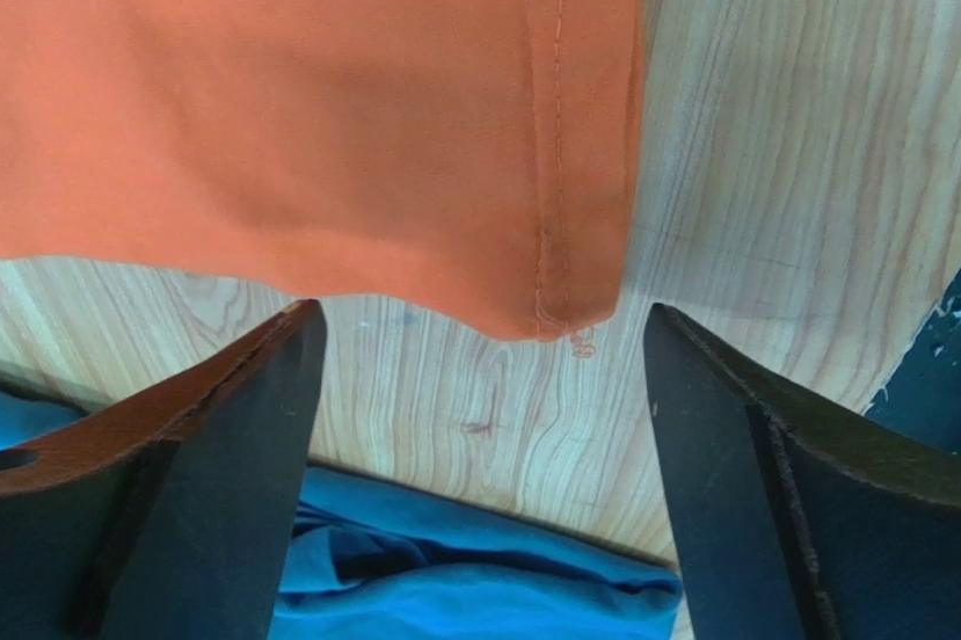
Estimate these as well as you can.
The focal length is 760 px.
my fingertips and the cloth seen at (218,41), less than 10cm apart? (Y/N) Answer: Y
